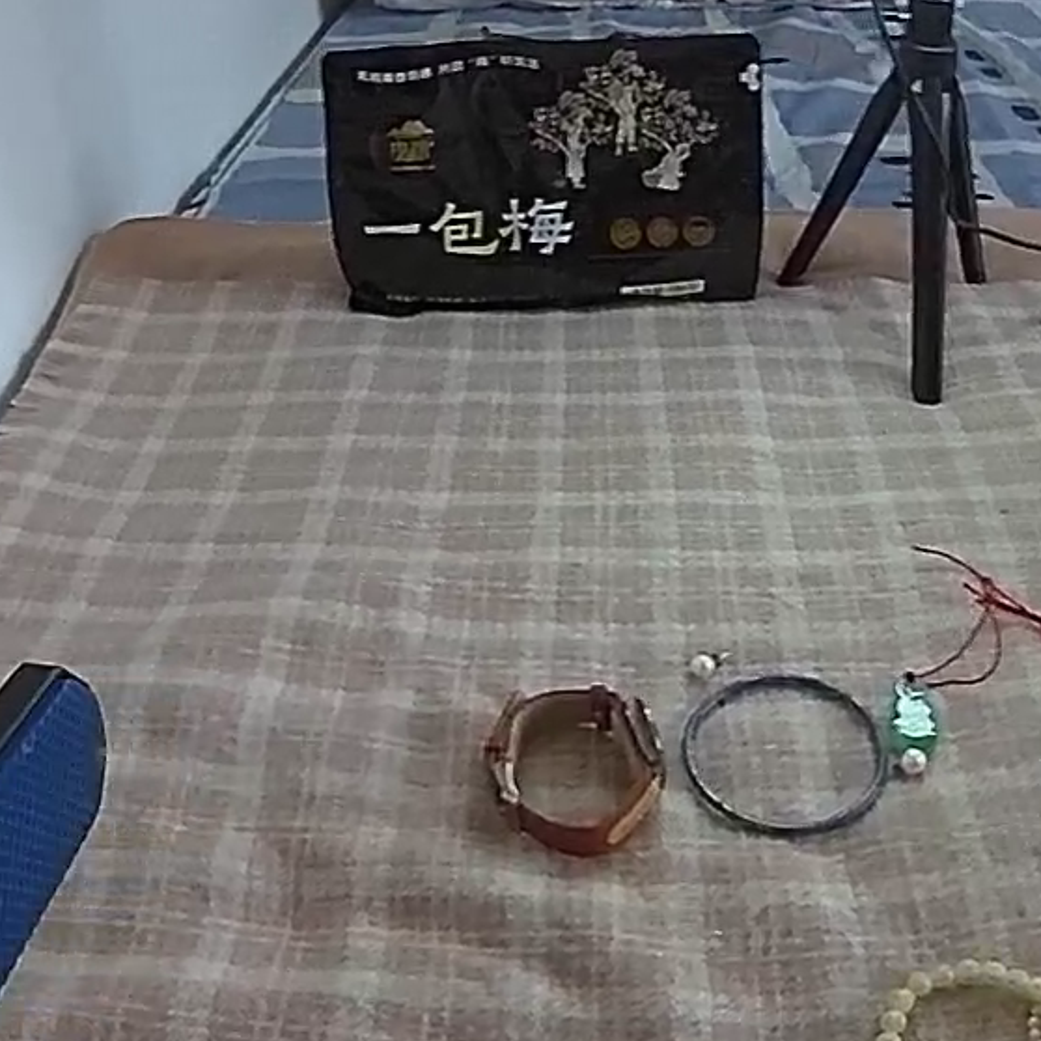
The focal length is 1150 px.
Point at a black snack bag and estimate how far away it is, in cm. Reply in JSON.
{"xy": [493, 168], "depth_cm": 61.1}
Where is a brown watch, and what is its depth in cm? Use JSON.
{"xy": [577, 707], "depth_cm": 38.2}
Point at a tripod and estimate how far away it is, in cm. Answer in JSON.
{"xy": [929, 92], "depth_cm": 55.2}
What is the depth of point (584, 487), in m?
0.50
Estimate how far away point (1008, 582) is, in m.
0.44
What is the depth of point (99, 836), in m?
0.34
